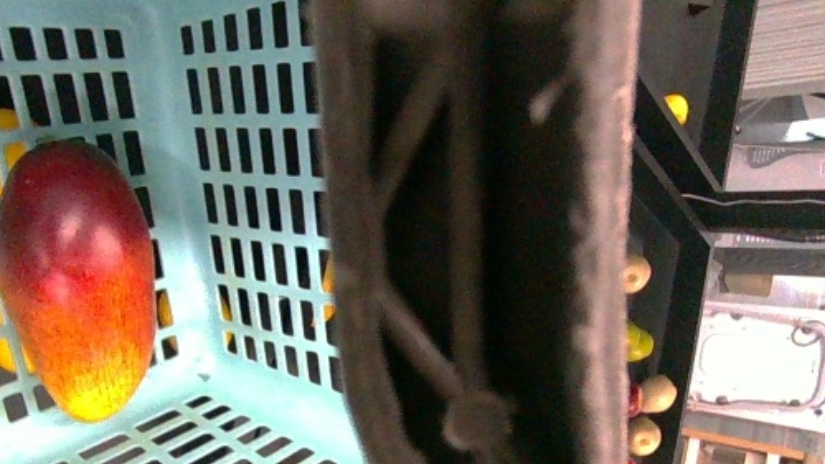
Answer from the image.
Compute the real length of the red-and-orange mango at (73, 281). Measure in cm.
about 11.8 centimetres
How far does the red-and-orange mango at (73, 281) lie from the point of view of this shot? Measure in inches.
about 9.9 inches
